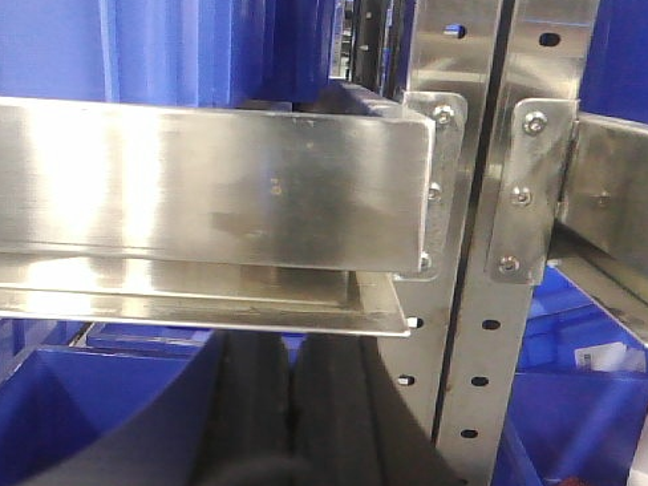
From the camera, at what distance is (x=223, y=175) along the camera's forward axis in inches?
11.19

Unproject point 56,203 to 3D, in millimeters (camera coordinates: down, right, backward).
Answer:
(-18, -123, -294)

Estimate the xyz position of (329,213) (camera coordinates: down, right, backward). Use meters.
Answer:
(-0.014, 0.003, -0.305)

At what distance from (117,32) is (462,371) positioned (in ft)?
1.039

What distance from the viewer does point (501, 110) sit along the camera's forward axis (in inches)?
16.13

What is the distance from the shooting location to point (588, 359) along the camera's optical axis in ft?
3.468

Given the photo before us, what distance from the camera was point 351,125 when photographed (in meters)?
0.255

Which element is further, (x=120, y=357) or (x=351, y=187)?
(x=120, y=357)

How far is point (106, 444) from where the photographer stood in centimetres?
7.6

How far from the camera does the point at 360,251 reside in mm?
299

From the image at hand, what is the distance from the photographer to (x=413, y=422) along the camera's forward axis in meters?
0.094

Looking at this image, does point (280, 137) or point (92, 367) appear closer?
point (280, 137)

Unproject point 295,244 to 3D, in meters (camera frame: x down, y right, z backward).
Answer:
(0.001, -0.013, -0.292)

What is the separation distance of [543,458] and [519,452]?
11.25 inches

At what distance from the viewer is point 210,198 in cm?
29.9

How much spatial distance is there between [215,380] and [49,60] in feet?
0.789

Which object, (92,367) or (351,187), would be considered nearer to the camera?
(351,187)

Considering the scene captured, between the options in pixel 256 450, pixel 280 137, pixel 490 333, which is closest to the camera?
pixel 256 450

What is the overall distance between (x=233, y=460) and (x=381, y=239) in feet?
0.763

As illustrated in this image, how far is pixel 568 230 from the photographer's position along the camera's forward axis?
41.7cm

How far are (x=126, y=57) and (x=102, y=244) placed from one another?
84mm

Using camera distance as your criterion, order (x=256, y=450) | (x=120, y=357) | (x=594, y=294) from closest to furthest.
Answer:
(x=256, y=450) → (x=594, y=294) → (x=120, y=357)

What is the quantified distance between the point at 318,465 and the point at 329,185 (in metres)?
0.229
